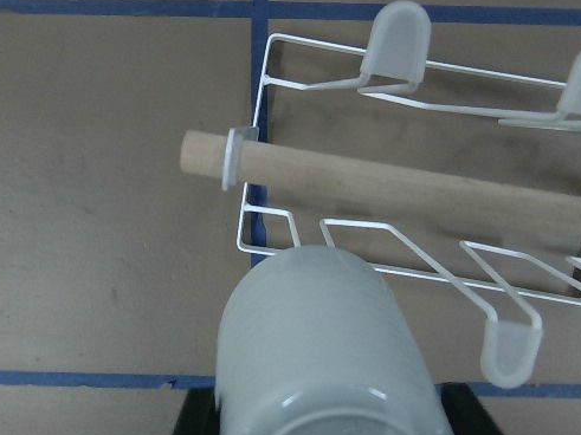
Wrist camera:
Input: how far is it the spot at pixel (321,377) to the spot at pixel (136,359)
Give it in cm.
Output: ~27.1 centimeters
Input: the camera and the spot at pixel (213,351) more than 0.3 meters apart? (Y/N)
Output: Y
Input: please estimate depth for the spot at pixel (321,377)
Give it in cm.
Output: Roughly 12.2 centimeters from the viewpoint.
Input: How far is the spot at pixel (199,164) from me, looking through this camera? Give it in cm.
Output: I'd estimate 16.9 centimeters.
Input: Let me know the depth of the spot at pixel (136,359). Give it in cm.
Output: Approximately 36.3 centimeters.
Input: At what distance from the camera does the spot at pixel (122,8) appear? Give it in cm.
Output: Its depth is about 32.8 centimeters.
